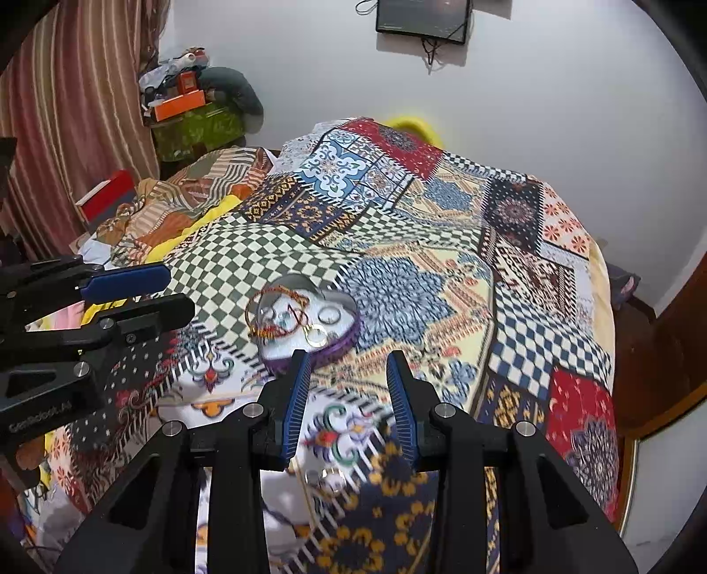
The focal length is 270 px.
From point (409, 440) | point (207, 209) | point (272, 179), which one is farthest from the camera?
point (207, 209)

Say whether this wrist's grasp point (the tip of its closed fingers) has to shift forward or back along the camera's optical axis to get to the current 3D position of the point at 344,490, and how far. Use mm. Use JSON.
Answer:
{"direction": "forward", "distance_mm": 19}

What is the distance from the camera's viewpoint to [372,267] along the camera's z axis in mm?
312

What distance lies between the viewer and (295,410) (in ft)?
0.28

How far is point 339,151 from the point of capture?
0.51 metres

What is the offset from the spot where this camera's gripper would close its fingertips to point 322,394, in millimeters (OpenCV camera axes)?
(-19, 46, 79)

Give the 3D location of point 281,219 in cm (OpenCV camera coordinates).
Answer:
(-10.3, -11.9, 42.6)

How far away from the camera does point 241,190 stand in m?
0.82

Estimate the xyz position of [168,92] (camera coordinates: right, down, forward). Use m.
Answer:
(-0.961, -1.087, 0.944)

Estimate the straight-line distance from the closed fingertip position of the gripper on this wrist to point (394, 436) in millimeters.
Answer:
91

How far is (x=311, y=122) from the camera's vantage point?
4.323 feet

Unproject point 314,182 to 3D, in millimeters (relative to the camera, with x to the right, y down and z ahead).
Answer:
(-57, -206, 482)

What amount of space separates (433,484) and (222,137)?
1753 millimetres

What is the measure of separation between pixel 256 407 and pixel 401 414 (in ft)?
0.16

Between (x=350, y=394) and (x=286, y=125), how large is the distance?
1.63 metres

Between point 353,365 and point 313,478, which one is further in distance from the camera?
point 353,365

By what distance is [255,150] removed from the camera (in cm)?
88.7

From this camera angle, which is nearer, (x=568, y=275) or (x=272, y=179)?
(x=568, y=275)

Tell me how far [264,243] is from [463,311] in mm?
262

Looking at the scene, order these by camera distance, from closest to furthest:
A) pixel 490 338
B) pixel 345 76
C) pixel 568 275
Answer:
pixel 490 338 → pixel 568 275 → pixel 345 76

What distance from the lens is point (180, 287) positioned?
0.31m

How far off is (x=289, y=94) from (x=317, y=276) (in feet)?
4.74

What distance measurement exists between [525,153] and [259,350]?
1.39 meters

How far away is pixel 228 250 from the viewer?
1.089ft

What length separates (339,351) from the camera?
243 mm

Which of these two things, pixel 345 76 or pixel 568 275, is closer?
pixel 568 275

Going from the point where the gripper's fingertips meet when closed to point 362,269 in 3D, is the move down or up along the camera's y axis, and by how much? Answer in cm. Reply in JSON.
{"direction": "up", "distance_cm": 6.2}
